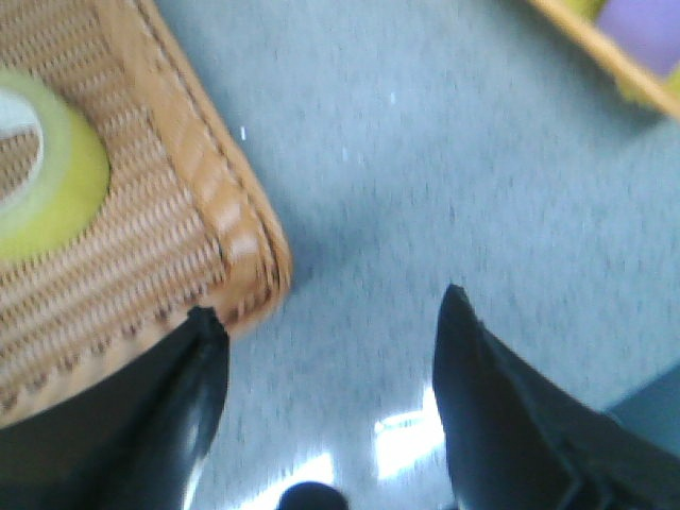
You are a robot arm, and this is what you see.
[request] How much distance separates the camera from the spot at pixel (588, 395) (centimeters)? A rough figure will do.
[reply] I'd say 31 cm.
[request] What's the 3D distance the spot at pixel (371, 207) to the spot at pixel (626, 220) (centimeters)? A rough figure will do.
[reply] About 16 cm.
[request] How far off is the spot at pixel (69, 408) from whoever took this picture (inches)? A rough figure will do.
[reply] 3 in.
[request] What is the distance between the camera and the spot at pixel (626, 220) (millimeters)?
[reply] Estimated at 339 mm.
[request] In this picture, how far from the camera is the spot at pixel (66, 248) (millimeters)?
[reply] The spot at pixel (66, 248) sits about 331 mm away.
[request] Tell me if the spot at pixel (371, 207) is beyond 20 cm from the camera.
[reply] Yes.
